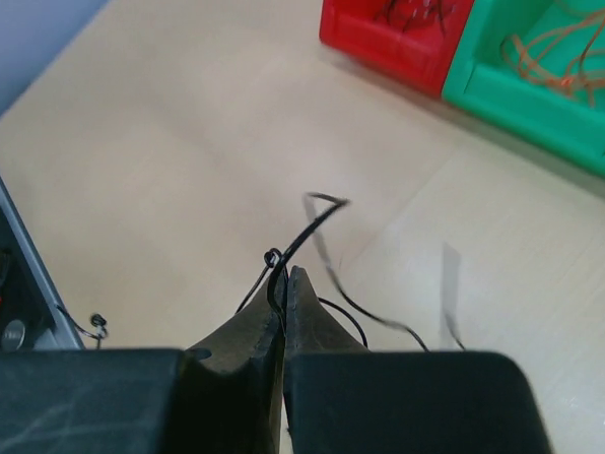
Operator: In this picture, how far from the camera is point (474, 39), in m?
Robot: 0.243
Operator: depth of point (195, 33)
Give it in m.
Robot: 0.445
Operator: Which is farther away in this picture, point (479, 69) or point (119, 217)?
Robot: point (119, 217)
Operator: I want to know how far point (95, 273) is from the camera. Give it in m.
Robot: 0.378
